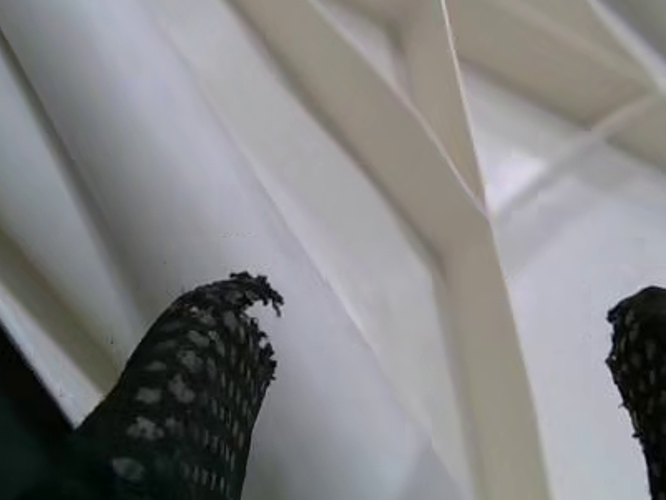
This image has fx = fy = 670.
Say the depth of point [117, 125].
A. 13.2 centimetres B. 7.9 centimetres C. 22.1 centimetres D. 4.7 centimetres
A

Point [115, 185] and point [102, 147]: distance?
0.8 centimetres.

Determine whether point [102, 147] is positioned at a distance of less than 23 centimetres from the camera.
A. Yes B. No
A

